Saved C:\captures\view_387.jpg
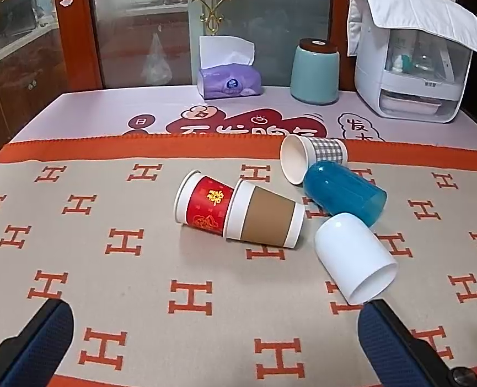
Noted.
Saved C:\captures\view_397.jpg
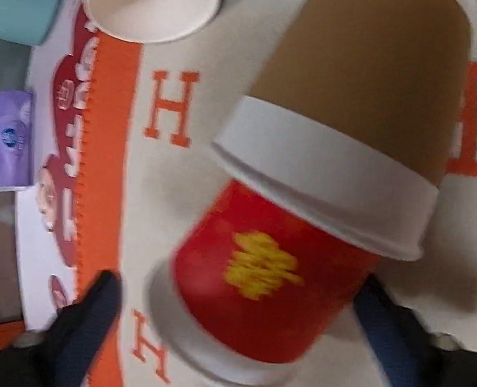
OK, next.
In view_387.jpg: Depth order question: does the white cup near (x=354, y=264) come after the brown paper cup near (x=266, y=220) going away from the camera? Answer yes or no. No.
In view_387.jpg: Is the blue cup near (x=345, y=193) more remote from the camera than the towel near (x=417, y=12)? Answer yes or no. No.
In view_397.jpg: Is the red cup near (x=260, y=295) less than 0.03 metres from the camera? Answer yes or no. No.
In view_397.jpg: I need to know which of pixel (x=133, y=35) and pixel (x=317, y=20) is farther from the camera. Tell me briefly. That's pixel (x=133, y=35).
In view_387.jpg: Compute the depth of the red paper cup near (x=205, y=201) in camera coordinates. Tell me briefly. Somewhere near 0.386 metres.
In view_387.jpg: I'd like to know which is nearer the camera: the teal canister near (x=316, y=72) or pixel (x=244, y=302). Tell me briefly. Pixel (x=244, y=302) is nearer.
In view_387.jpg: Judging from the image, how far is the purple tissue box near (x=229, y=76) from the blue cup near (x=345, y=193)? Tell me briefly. Around 0.436 metres.
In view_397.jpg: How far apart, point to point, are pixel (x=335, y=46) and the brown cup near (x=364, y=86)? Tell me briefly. Estimated: 0.013 metres.
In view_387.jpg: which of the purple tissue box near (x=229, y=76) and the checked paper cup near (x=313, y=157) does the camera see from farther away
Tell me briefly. I think the purple tissue box.
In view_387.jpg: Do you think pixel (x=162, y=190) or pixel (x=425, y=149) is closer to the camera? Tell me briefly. That would be pixel (x=162, y=190).
